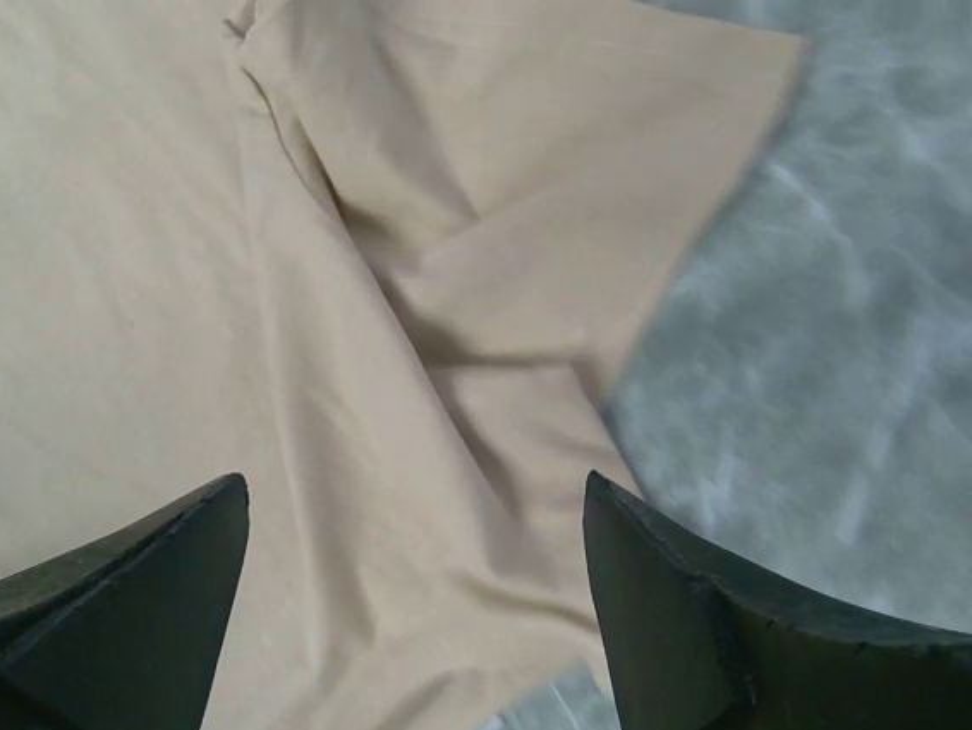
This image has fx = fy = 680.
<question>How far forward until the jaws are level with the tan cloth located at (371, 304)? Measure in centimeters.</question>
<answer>12.0 centimeters</answer>
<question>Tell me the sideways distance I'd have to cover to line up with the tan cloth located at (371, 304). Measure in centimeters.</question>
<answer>2.1 centimeters left</answer>
